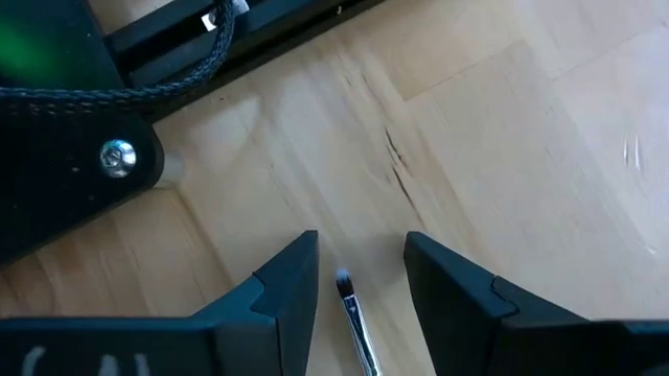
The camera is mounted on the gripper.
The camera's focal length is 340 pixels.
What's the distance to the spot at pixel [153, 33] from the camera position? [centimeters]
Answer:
9.4 cm.
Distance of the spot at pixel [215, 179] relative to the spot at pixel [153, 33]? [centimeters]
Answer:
4.5 cm.
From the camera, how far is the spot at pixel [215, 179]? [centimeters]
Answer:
11.0 cm.
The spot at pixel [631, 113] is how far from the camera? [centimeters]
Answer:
10.5 cm.
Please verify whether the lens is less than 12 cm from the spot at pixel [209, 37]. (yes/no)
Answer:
Yes.
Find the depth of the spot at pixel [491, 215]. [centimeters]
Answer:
10.6 cm.
